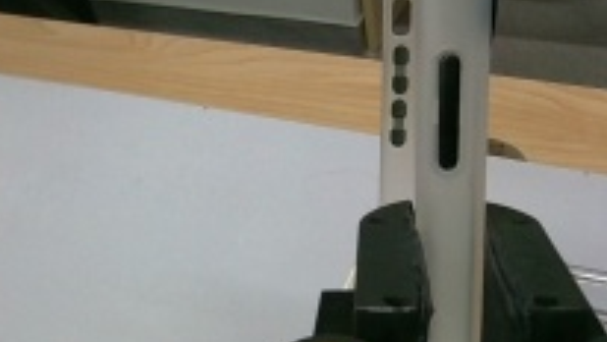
<question>What's the camera's distance to the slim white phone seen at x=437, y=86?</question>
<answer>Approximately 76 millimetres.</answer>
<question>Is the gap between the camera and the spot at pixel x=343, y=163 smaller than 200 millimetres?</question>
<answer>Nope.</answer>
<question>Give me the range from the camera to the spot at pixel x=340, y=204.</question>
<answer>Approximately 285 millimetres.</answer>
<question>Give me the range from the camera to the spot at pixel x=340, y=28.</question>
<answer>Approximately 1549 millimetres.</answer>
